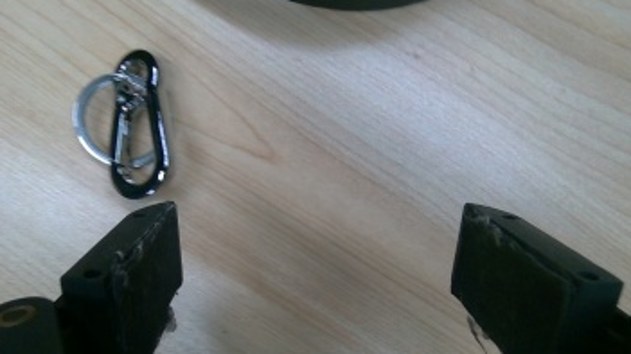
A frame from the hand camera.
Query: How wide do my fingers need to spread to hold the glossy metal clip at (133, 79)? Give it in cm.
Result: About 3.0 centimeters, judging by the image.
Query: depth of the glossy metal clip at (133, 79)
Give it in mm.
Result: It's roughly 124 millimeters from the lens.
